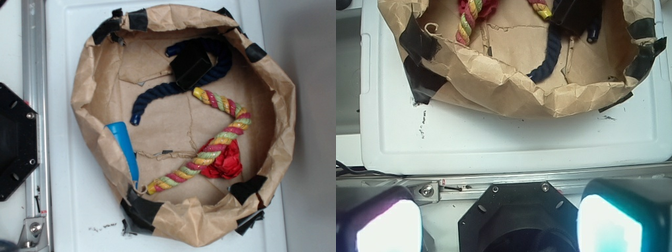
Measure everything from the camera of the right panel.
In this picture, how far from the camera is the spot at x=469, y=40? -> As far as I can tell, the spot at x=469, y=40 is 254 mm from the camera.
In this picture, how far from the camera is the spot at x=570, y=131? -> As far as I can tell, the spot at x=570, y=131 is 269 mm from the camera.
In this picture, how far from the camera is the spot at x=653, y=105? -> As far as I can tell, the spot at x=653, y=105 is 276 mm from the camera.
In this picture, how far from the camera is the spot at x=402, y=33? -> As far as I can tell, the spot at x=402, y=33 is 172 mm from the camera.
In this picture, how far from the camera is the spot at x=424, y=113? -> As far as I can tell, the spot at x=424, y=113 is 267 mm from the camera.
